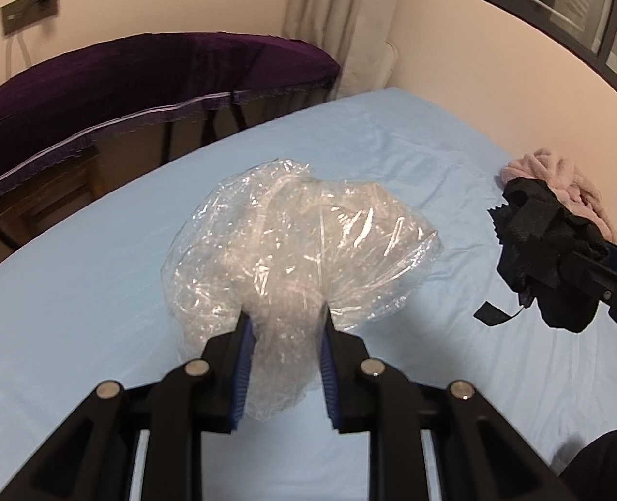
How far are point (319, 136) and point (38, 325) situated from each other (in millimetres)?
629

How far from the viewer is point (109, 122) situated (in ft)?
1.572

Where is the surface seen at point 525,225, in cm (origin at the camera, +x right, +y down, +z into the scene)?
(12.0, -1.2, 13.1)

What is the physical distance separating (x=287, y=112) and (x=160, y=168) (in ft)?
2.762

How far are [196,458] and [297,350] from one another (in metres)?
0.068

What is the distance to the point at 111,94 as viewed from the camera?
450 mm

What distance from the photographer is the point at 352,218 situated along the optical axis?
0.122m

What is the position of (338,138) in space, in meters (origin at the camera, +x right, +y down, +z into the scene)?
(0.069, -0.247, 0.624)

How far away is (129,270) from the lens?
0.341m

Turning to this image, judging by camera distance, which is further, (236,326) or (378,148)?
(378,148)

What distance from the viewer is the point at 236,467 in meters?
0.234

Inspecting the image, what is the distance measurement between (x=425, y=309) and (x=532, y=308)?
0.253 meters

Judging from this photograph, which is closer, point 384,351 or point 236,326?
point 236,326

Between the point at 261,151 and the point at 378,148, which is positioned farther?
the point at 378,148

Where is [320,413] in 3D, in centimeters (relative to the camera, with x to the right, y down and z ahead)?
(1.5, 17.5, 28.6)

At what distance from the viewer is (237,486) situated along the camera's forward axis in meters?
0.221

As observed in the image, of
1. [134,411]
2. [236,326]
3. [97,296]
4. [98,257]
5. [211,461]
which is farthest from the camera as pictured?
[98,257]

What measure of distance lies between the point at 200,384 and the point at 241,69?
2.570ft

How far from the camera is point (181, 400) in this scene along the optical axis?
0.199 feet

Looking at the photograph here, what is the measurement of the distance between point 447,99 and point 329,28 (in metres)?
0.514

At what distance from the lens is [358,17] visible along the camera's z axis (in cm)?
75.9

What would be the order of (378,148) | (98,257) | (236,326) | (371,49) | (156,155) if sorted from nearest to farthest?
(236,326), (98,257), (378,148), (371,49), (156,155)

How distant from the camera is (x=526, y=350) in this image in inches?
14.59
